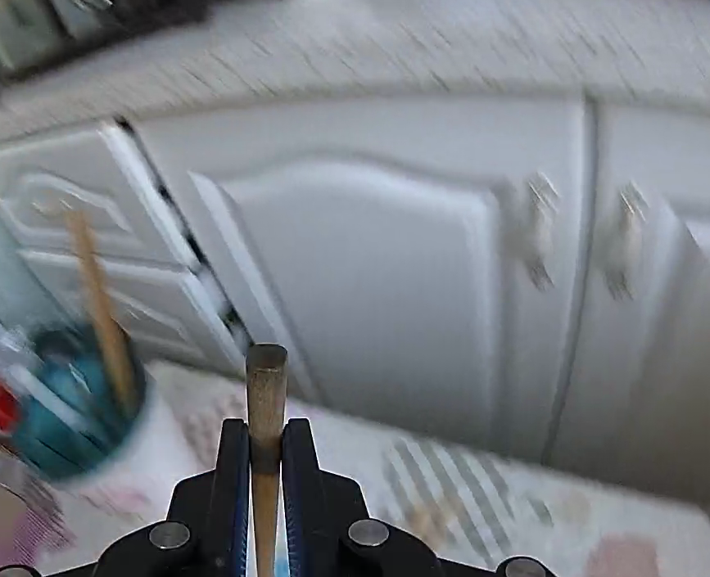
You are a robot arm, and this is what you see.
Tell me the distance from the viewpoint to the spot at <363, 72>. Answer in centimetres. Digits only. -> 32.5
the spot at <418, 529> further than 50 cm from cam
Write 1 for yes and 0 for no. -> 0
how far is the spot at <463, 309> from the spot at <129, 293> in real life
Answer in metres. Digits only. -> 0.487
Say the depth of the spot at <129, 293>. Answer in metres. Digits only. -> 0.701
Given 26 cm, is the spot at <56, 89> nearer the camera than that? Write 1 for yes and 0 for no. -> 0
